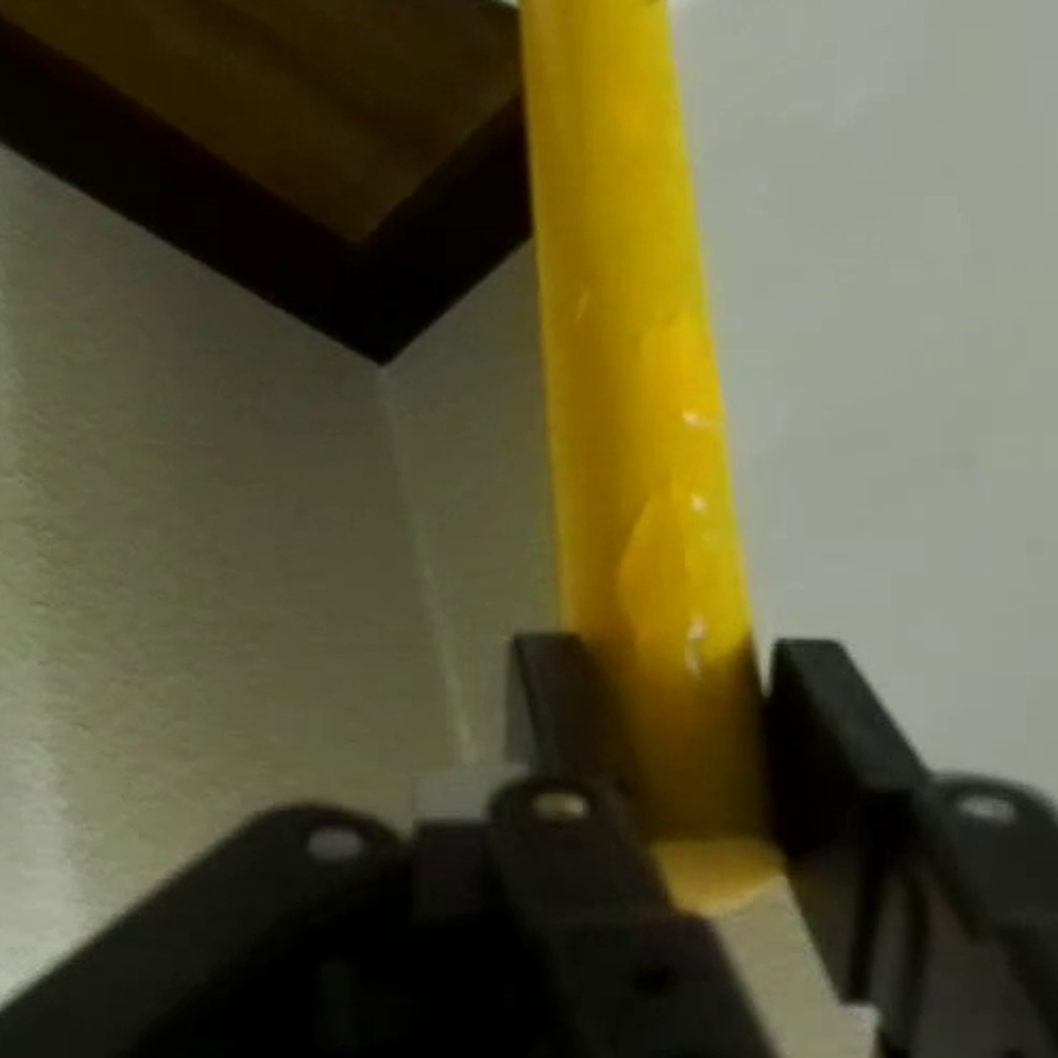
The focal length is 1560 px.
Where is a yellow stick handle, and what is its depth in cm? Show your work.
Location: (634, 408)
Opposite edges: (544, 357), (708, 335)
Apparent size = √((708 - 544)² + (357 - 335)²) = 165 px
Actual size ≈ 2.0 cm
Distance = focal length · actual size / apparent size = 1560 · 2.0 / 165 = 18.9 cm
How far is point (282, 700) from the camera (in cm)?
75.9
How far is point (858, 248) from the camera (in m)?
0.388
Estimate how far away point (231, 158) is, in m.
0.977
